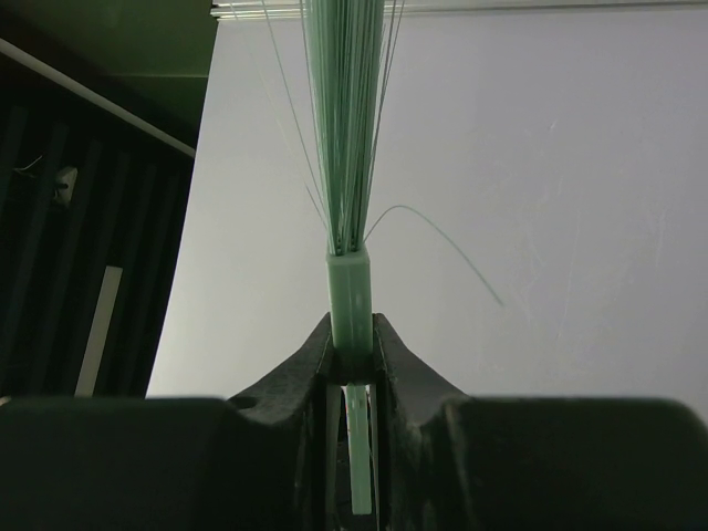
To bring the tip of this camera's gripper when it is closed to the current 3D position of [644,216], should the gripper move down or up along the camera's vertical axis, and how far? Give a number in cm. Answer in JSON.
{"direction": "up", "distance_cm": 9.2}

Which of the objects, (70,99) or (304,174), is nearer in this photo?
(304,174)

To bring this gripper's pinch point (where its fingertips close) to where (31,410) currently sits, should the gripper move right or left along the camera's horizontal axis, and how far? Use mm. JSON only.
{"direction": "left", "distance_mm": 24}

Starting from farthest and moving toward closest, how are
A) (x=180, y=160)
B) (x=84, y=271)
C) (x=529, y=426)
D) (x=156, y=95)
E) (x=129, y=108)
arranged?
(x=180, y=160)
(x=84, y=271)
(x=129, y=108)
(x=156, y=95)
(x=529, y=426)

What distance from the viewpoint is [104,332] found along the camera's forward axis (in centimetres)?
204.3

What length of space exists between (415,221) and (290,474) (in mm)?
650

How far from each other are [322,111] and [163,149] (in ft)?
7.30

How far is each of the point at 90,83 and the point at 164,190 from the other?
71.1cm

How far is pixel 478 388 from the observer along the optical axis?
631mm

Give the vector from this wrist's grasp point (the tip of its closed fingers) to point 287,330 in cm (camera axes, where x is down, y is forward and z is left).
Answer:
(8.4, 60.0, 12.1)

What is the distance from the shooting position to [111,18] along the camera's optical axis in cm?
122.2

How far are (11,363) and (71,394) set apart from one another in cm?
33.7

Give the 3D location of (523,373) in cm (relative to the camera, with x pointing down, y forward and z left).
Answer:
(14.6, 61.2, -23.4)

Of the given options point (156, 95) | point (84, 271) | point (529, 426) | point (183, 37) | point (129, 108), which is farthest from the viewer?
point (84, 271)

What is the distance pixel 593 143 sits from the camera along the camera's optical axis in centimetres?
61.0

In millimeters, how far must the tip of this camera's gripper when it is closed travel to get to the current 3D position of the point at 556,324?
536

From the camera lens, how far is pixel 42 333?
5.742ft

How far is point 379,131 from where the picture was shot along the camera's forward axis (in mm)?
725

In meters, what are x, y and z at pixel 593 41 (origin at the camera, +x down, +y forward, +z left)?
(-0.333, 0.624, -0.343)

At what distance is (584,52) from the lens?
62.7 centimetres

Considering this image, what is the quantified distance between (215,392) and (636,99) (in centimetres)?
81.9

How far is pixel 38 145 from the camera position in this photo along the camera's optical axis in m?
1.69

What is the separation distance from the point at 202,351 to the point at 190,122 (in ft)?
4.36

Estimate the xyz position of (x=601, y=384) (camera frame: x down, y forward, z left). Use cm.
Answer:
(15.3, 57.7, -32.6)

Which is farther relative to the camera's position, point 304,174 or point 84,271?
point 84,271

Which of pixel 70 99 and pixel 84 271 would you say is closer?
pixel 70 99

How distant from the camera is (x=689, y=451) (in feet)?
0.10
